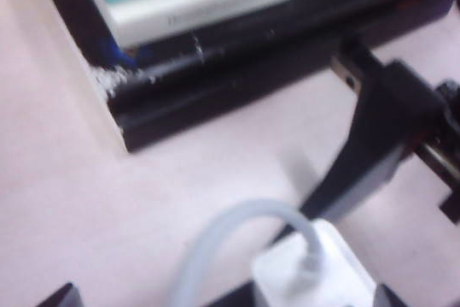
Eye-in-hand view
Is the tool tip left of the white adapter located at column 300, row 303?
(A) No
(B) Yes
(B) Yes
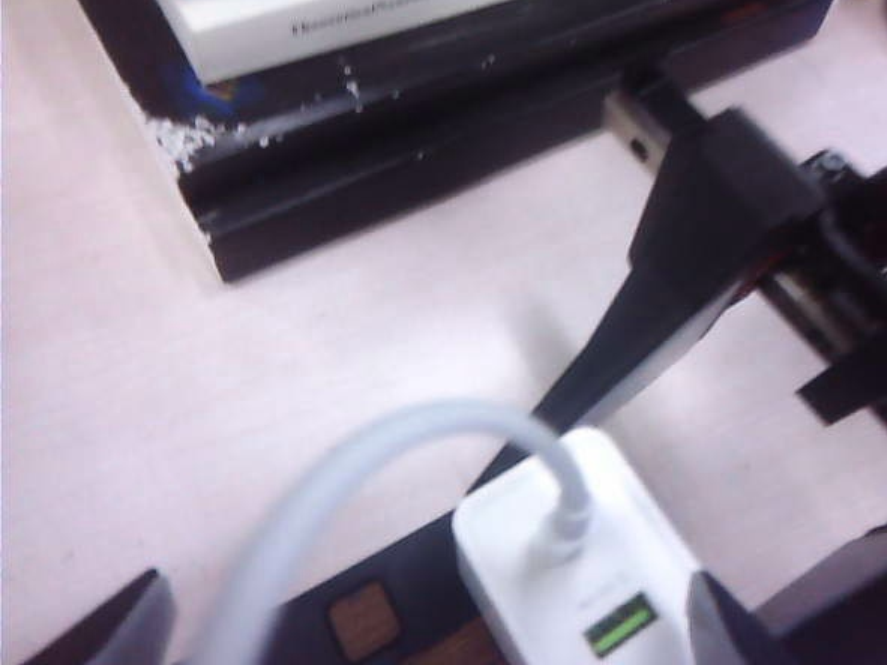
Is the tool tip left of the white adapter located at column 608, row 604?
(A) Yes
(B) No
(A) Yes
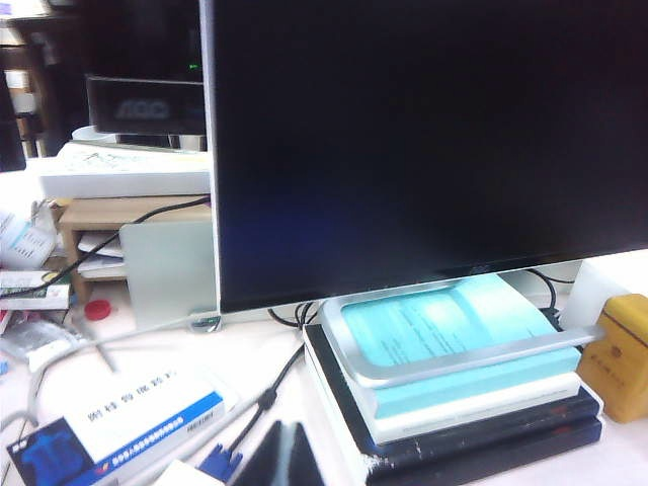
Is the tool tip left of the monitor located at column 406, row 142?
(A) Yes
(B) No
(A) Yes
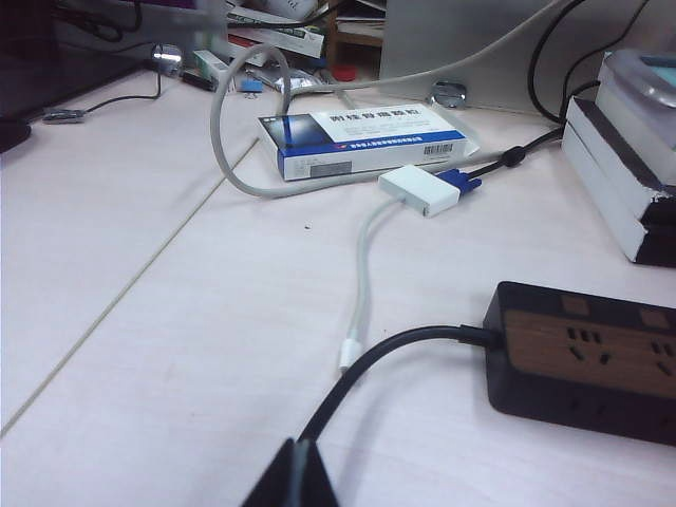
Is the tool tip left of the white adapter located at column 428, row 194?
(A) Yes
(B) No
(A) Yes
